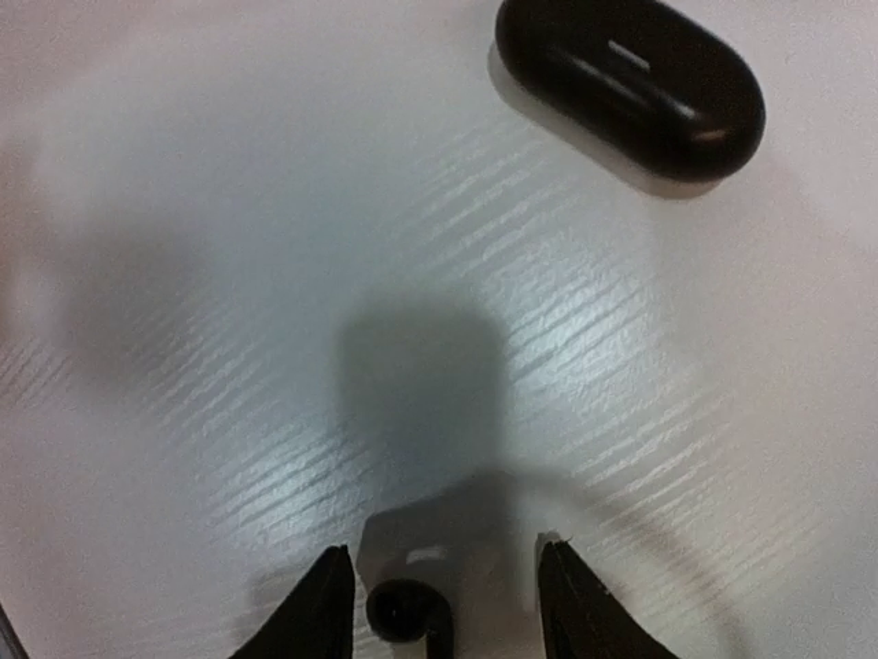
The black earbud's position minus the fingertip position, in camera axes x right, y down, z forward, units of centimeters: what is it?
(-0.9, 0.9, -0.5)
